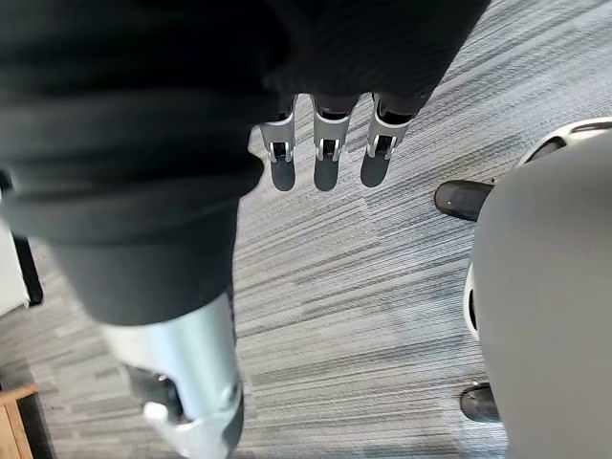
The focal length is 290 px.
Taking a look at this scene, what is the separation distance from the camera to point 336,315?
642 mm

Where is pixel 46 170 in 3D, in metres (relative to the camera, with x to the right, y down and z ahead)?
(-0.043, -0.012, 0.049)

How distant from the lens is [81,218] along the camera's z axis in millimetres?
51

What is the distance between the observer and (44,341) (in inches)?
47.38

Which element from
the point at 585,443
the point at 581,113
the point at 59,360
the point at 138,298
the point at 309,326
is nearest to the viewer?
the point at 138,298

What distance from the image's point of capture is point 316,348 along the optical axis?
2.192ft

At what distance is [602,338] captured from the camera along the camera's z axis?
12.3cm

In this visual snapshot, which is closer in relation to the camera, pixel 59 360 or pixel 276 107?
pixel 276 107

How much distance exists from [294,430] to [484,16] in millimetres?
944

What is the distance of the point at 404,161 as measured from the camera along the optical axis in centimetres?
55.9

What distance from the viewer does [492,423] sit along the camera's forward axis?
53.5cm

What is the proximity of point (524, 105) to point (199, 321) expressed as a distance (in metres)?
0.63

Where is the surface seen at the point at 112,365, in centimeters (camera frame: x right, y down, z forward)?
(-65.8, 44.3, 102.1)

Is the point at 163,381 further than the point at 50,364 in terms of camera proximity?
No

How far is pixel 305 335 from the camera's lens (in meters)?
0.68

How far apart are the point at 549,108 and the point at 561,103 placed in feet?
0.06

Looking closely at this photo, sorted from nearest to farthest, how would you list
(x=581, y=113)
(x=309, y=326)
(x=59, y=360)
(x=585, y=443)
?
(x=585, y=443) → (x=581, y=113) → (x=309, y=326) → (x=59, y=360)

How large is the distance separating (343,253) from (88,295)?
578 millimetres

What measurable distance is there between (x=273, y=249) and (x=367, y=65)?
62.7 centimetres

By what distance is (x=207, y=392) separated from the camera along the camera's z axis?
74 mm

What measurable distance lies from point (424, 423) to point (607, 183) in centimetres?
61.3

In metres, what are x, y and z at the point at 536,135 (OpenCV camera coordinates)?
(0.399, -0.177, 0.480)

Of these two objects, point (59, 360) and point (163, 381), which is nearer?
point (163, 381)
